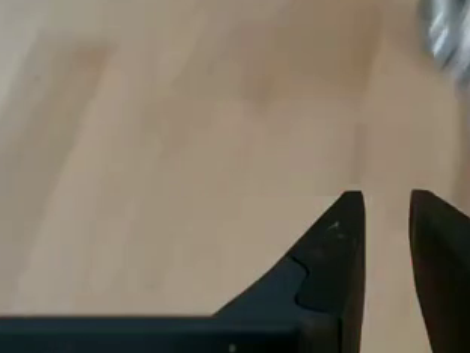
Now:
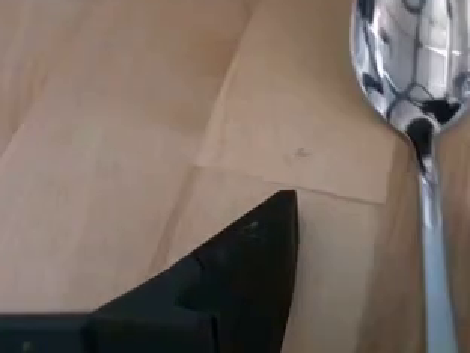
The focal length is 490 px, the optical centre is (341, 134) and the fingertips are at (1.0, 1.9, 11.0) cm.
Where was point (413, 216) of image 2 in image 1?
[465, 130]
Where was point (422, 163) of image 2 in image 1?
[467, 90]
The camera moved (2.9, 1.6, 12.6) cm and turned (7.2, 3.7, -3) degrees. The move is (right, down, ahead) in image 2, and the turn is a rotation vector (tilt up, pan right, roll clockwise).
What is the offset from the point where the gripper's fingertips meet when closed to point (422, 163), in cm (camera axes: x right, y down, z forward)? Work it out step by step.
Match in image 1: (467, 90)
Lens distortion: too large to triangulate
Depth by eye ≈ 10.3 cm
Right of the camera = (x - centre x) · depth / focal length = (422 - 341) · 10.3 / 490 = 1.7 cm
Down from the camera = (y - centre y) · depth / focal length = (163 - 134) · 10.3 / 490 = 0.6 cm
From the fingertips = (right, down, depth) - fingertips = (1.7, 0.6, 10.3) - (1.0, 1.9, 11.0) = (0.7, -1.3, -0.7) cm
If I closed now, would that point be between the fingertips? maybe
